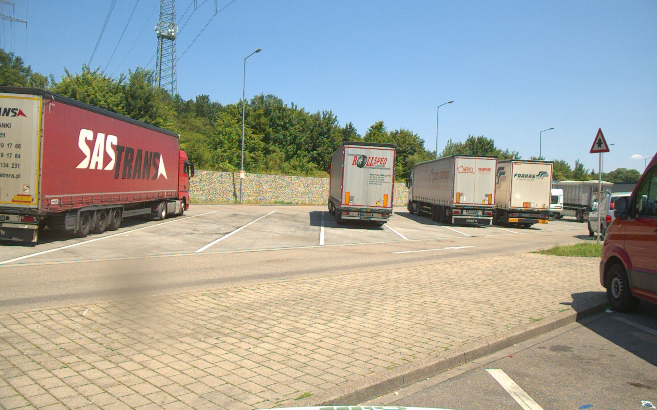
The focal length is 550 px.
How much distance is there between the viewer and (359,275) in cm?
996

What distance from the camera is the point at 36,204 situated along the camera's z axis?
578 inches

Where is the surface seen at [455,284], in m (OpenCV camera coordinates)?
(2.10, 1.35, 9.50)

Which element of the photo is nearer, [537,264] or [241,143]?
[537,264]

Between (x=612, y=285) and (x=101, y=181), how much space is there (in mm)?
15728

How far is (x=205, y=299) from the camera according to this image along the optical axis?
742 cm

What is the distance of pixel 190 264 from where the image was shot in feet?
40.6

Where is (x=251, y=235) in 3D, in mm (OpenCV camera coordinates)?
(-3113, 1225, 20884)

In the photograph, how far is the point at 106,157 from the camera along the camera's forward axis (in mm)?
18885

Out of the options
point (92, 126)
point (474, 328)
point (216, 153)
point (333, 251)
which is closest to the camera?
point (474, 328)

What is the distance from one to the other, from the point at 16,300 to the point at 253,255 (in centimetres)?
752

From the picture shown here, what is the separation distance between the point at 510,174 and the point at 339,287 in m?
26.5

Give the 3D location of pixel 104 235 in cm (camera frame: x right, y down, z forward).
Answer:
(-770, 109, 1856)

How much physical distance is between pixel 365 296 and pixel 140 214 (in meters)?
16.9

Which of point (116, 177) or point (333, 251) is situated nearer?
point (333, 251)

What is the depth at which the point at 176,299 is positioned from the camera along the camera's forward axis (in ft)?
23.8

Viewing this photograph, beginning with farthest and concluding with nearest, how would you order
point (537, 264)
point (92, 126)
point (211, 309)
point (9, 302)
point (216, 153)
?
point (216, 153) > point (92, 126) > point (537, 264) > point (9, 302) > point (211, 309)

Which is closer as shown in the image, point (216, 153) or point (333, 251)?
point (333, 251)

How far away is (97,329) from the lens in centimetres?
570

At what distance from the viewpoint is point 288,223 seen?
90.9 ft

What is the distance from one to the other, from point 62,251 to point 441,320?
1113 cm

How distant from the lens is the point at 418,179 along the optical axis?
43346mm

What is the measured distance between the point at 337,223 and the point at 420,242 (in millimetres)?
9483
